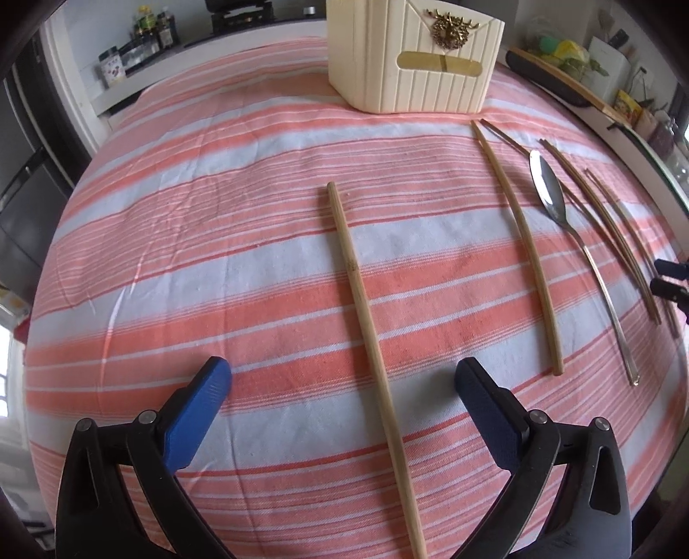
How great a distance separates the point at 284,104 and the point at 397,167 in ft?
0.473

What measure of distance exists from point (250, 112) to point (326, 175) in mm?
134

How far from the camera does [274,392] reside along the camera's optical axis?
0.337ft

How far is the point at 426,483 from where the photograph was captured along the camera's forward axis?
0.273 feet

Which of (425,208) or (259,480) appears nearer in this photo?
(259,480)

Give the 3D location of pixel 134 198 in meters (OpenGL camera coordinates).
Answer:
(-0.171, 0.071, -0.161)

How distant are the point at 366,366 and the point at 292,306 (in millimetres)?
43

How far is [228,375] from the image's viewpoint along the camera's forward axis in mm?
102

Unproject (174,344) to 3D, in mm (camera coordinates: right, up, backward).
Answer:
(-83, -30, -111)

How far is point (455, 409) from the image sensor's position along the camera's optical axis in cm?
9.9

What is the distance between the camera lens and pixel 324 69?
27.3 centimetres

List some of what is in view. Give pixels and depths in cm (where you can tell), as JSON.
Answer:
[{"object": "holder", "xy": [413, 59]}, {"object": "single chopstick", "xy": [366, 326], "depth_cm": 11.7}]

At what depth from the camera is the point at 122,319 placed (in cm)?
11.5

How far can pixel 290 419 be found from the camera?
0.098 m

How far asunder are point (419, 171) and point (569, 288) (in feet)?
0.425

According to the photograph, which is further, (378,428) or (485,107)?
(485,107)

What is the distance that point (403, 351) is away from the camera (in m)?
0.112
